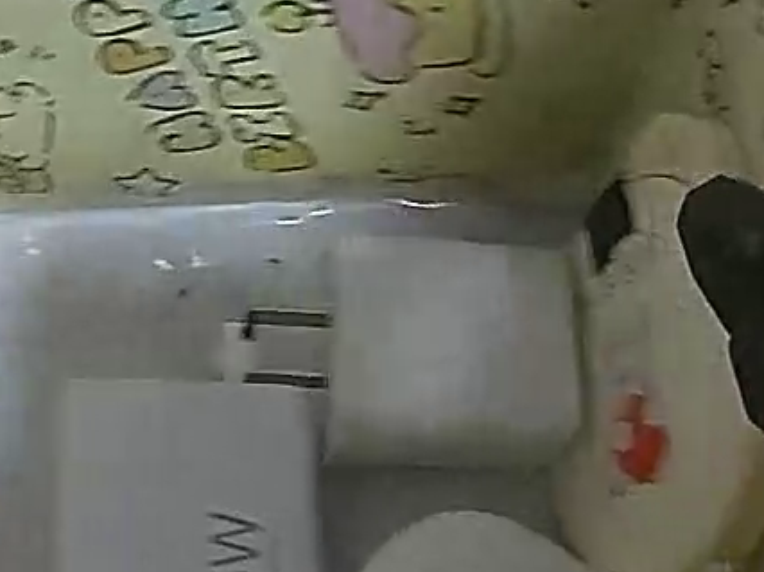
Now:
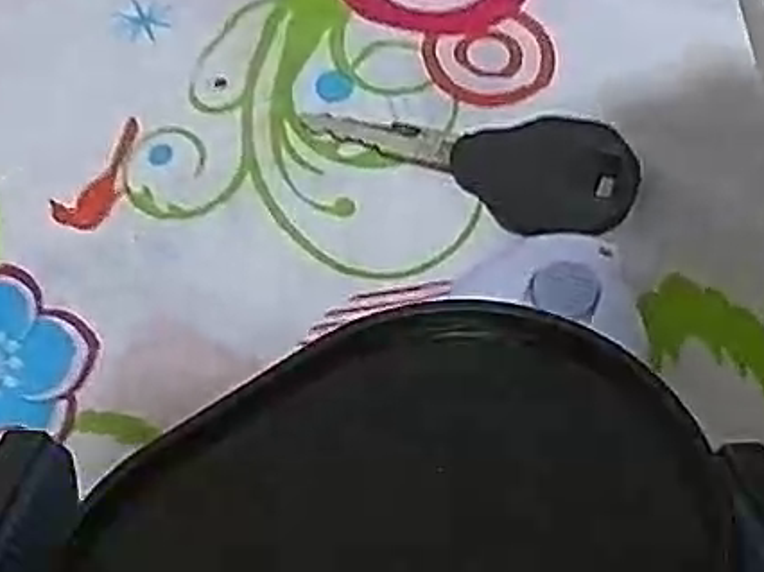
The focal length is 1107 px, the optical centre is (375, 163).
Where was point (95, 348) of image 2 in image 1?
out of view
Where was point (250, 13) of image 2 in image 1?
out of view
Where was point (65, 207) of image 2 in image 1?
out of view
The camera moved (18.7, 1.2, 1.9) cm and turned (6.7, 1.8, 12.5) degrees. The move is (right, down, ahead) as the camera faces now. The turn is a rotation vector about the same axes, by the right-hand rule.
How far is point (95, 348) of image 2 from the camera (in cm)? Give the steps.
Match in image 1: out of view, so can't triangulate
Depth by eye ≈ 21.1 cm
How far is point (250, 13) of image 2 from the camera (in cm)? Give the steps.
Match in image 1: out of view, so can't triangulate
Depth by eye ≈ 26.7 cm
